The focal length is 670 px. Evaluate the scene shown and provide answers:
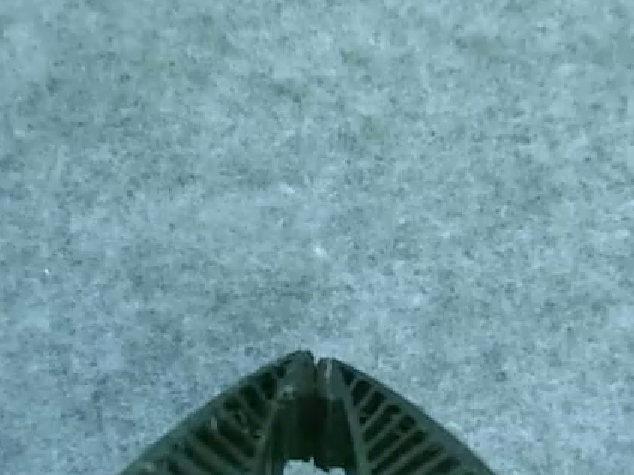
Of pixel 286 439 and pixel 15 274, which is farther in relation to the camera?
pixel 15 274

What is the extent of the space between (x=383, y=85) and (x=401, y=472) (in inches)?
3.54

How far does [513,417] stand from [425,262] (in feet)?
0.124

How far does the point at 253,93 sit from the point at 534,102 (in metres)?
0.064

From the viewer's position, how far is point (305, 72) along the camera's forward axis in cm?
15.6

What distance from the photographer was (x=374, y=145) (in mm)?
151

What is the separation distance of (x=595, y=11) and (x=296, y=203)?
3.21 inches

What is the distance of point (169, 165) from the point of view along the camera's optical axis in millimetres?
155

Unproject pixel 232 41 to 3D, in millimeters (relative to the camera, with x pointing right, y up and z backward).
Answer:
(-19, 45, -159)

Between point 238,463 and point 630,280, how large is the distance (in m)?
0.093

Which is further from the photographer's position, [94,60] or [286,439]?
[94,60]

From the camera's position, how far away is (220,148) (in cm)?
15.4

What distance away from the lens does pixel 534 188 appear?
14.6 cm

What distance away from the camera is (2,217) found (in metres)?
0.157

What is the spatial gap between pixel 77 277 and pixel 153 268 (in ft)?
0.055

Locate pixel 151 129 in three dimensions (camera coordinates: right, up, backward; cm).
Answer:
(-3.7, 2.4, -15.7)

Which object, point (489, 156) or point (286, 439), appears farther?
point (489, 156)

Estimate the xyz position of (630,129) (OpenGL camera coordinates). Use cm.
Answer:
(7.0, 2.4, -14.7)

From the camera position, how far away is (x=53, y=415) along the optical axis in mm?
147

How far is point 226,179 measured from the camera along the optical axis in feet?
0.502

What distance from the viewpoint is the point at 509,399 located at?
13.9 centimetres
